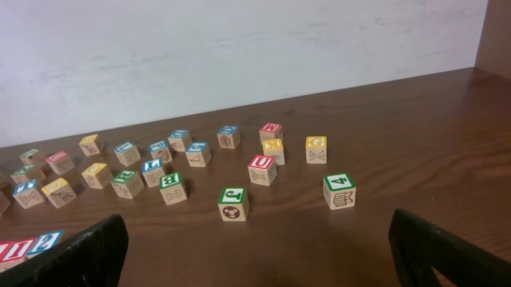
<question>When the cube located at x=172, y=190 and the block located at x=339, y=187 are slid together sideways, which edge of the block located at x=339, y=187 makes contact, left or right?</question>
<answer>left</answer>
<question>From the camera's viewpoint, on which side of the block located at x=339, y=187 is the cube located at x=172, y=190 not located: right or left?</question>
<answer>right</answer>
